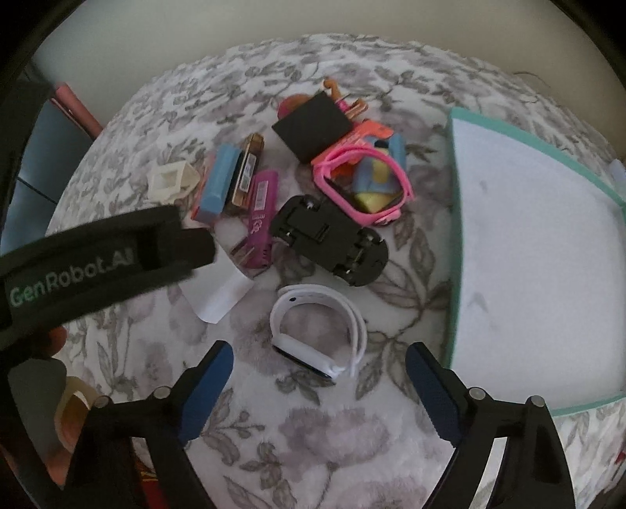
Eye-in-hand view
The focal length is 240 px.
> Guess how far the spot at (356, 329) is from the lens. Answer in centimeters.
12.4 cm
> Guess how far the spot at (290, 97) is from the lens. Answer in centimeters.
16.8 cm
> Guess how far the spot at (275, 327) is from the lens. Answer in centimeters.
13.4 cm
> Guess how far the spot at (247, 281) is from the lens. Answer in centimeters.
14.7 cm
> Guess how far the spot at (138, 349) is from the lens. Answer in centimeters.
16.5 cm
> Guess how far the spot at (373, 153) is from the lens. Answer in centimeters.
13.7 cm
